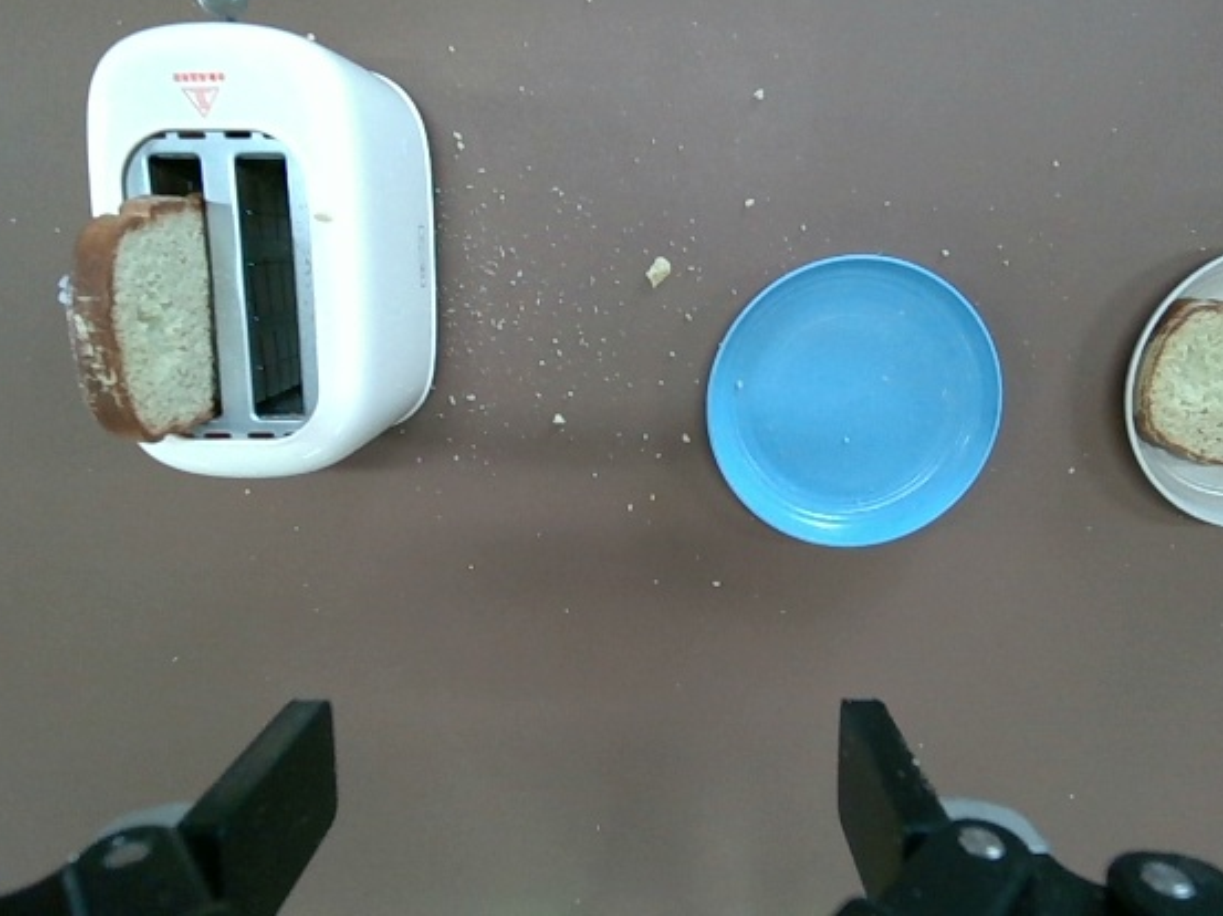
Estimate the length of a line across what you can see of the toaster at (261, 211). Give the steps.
True size ≈ 21.5 cm
Opposite edges: (253, 25), (273, 474)
Size in the image = √((273 − 253)² + (474 − 25)²) = 449 px
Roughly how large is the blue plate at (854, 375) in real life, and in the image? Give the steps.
True size ≈ 19.7 cm
Opposite edges: (708, 400), (1000, 400)
Size in the image = 1000 − 708 = 292 px
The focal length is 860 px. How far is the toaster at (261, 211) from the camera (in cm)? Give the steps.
Distance = focal length × true size / size in the image = 860 × 21.5 / 449 = 41.2 cm
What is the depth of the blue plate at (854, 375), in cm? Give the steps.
Distance = focal length × true size / size in the image = 860 × 19.7 / 292 = 58.0 cm
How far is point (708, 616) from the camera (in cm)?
62.2
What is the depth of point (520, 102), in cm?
55.6
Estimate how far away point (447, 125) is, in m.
0.558
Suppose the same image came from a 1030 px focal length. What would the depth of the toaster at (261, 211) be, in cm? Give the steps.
Distance = focal length × true size / size in the image = 1030 × 21.5 / 449 = 49.3 cm
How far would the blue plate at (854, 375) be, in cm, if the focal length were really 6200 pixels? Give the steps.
Distance = focal length × true size / size in the image = 6200 × 19.7 / 292 = 418.3 cm
